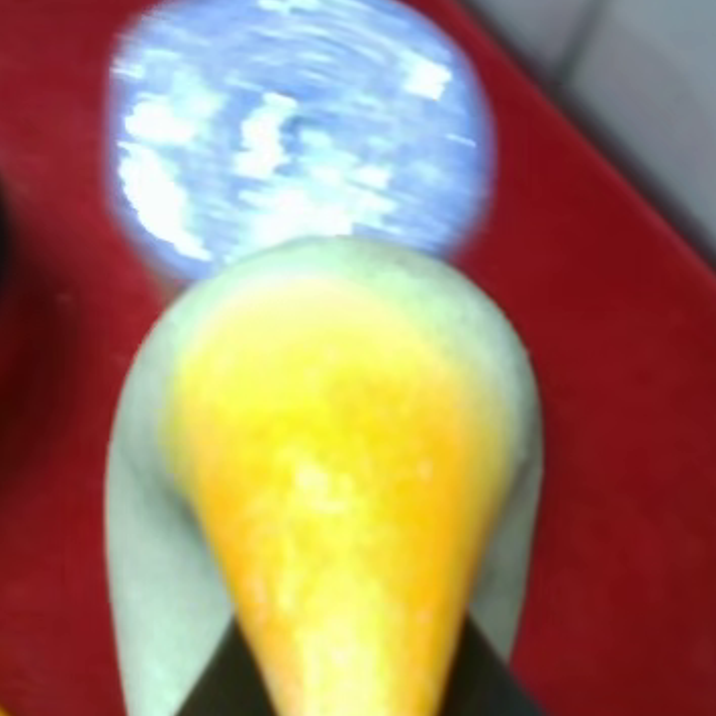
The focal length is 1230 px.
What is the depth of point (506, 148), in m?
0.329
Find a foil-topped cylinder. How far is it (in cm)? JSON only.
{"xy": [300, 110], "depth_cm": 20.9}
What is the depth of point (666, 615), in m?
0.301
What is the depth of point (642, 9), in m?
0.295
